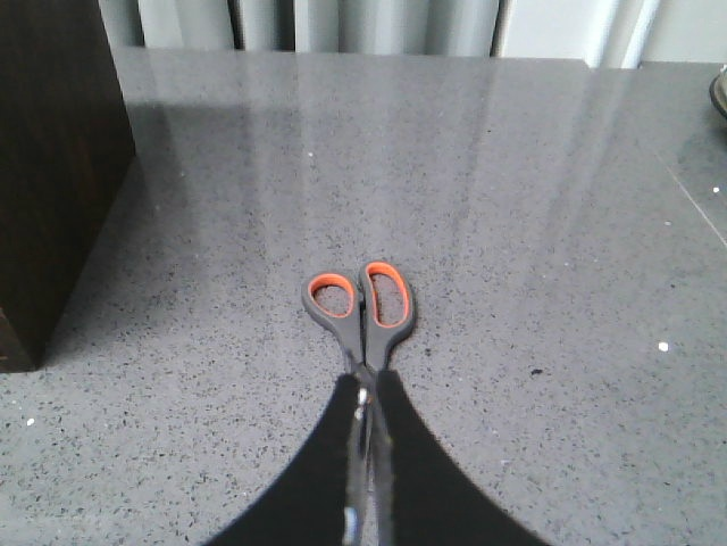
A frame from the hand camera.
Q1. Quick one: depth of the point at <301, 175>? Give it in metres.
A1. Close to 0.504 m.

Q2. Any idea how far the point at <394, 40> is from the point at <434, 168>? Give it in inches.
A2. approx 10.4 in

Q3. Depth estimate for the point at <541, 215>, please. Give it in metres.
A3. Depth: 0.476 m.

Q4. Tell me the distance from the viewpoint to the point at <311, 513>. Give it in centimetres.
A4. The camera is 6.8 cm from the point at <311, 513>.

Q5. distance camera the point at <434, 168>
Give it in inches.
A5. It's roughly 20.6 in from the lens.

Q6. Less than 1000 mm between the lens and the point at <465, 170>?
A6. Yes

